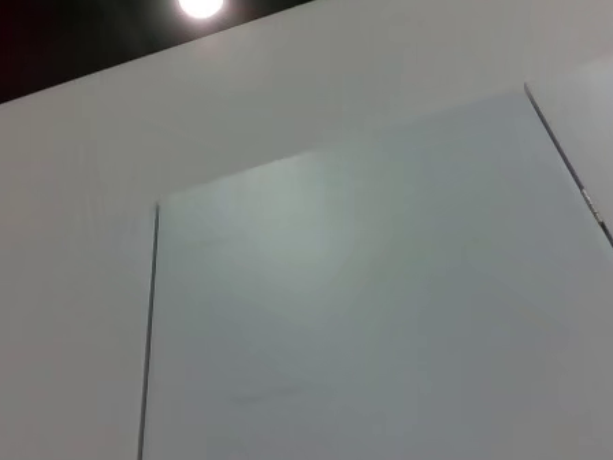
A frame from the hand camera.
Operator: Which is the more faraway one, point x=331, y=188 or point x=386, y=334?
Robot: point x=331, y=188
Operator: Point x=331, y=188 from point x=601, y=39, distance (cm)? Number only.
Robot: 33.1
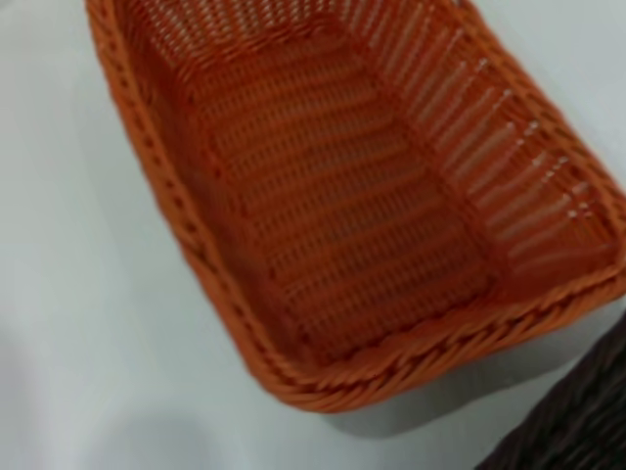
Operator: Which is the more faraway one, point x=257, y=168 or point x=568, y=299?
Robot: point x=257, y=168
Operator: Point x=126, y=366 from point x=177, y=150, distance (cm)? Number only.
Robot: 11.8
